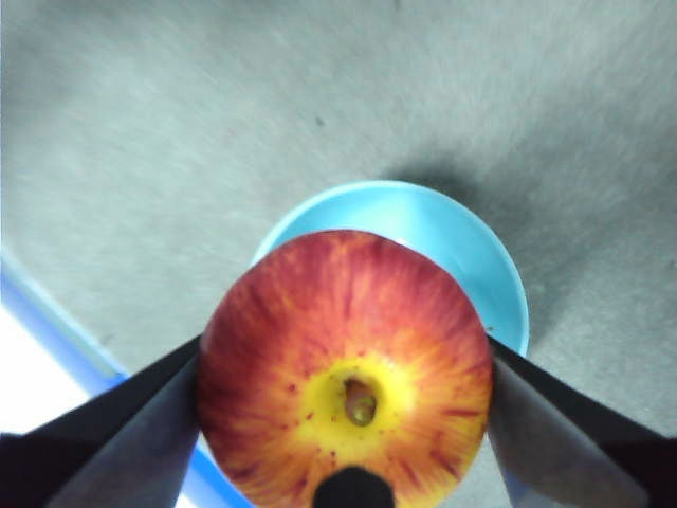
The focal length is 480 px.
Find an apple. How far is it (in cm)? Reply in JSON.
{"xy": [344, 359], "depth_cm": 9.4}
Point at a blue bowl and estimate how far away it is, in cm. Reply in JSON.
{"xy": [409, 214], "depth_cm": 21.7}
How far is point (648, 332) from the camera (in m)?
0.238
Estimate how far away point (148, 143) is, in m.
0.271
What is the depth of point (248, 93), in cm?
26.1
